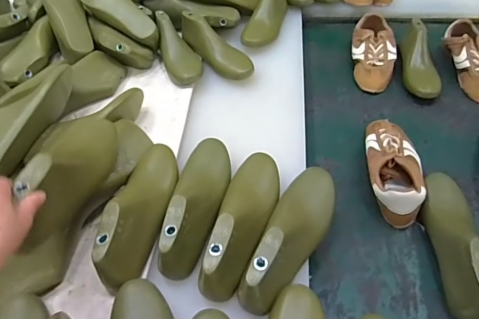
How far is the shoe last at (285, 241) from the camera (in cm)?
52.1
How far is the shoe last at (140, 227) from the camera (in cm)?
55.6
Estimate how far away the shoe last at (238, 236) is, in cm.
55.0
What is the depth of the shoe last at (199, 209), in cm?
56.6
